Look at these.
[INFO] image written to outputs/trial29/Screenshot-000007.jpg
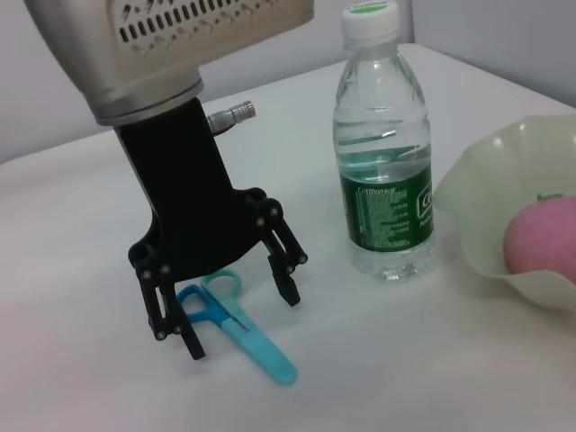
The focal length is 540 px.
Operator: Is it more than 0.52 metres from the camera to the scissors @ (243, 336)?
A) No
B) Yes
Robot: A
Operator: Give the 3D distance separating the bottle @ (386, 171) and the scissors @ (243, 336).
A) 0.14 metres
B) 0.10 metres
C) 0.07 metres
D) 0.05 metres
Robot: A
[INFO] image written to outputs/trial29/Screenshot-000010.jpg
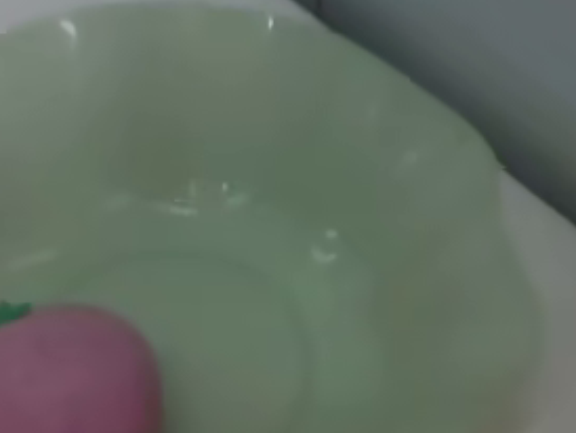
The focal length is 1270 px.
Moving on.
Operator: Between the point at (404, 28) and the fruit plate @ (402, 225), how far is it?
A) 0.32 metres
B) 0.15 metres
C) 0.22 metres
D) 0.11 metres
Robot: D
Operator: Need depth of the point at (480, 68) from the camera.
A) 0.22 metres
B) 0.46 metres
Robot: B
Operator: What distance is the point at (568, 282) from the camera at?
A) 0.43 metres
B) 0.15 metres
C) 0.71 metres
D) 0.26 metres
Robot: A
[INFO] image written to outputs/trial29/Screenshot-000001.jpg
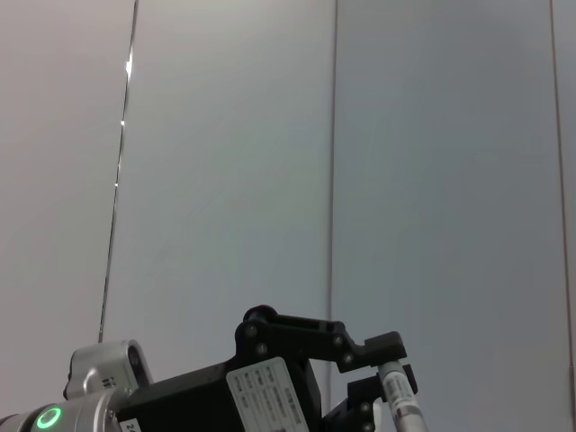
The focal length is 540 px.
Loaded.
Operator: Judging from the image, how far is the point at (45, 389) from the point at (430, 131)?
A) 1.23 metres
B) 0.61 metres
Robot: B
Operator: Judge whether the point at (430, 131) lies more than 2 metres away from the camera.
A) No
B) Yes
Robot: A
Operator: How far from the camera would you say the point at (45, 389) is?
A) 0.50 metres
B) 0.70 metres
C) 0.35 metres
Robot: B
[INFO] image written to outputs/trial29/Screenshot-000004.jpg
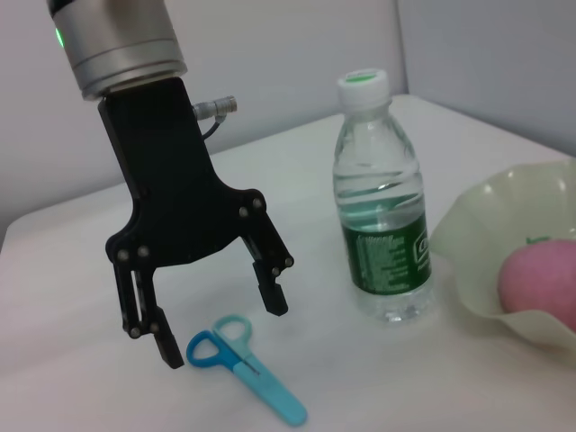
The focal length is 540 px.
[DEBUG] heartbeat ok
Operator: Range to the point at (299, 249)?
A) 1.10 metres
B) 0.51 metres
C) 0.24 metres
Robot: B
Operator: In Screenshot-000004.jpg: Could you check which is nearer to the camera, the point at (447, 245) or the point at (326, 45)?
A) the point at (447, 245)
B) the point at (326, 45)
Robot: A
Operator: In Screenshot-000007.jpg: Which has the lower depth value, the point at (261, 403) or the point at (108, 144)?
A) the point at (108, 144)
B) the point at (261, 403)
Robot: B
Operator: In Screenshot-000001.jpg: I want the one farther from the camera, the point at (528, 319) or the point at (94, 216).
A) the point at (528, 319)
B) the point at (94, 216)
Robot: B
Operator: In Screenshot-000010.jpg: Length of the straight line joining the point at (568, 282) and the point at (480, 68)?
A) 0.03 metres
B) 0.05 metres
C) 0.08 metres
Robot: C
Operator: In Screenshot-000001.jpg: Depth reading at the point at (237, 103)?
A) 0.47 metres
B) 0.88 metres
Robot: B
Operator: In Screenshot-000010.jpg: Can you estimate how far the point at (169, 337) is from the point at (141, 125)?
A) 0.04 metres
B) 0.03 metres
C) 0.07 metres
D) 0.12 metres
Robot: C
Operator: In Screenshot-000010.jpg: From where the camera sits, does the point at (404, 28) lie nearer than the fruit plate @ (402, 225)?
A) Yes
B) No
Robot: B
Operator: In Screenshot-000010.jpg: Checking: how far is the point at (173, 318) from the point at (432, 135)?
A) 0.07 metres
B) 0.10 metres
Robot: B
